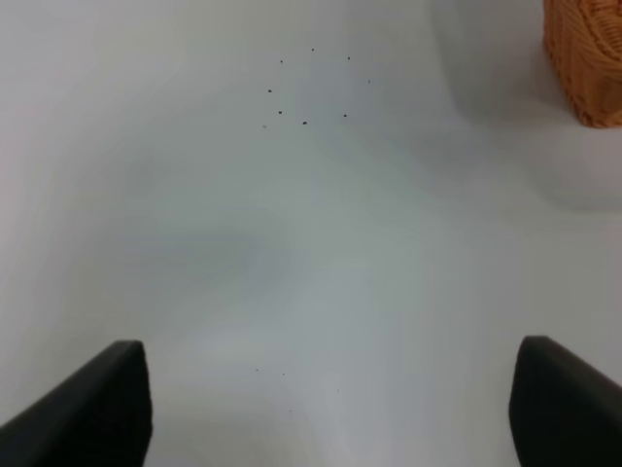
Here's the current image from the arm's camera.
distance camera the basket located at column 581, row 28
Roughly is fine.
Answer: Maybe 16 inches.
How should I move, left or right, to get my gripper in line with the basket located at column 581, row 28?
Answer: Right.
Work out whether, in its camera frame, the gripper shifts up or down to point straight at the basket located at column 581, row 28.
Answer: It has to go up to point at the basket located at column 581, row 28.
